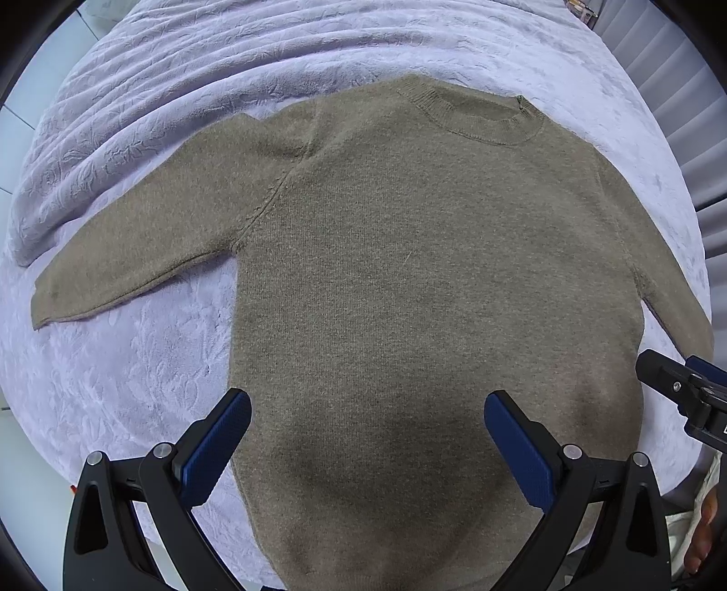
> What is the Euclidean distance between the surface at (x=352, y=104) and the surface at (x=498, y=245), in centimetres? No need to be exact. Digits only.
18
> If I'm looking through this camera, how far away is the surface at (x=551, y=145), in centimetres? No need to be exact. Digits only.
20
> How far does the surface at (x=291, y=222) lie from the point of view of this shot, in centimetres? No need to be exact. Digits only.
19
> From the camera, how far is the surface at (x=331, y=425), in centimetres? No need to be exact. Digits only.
17
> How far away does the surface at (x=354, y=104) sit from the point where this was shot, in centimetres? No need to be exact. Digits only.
20
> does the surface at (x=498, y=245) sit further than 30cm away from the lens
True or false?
false
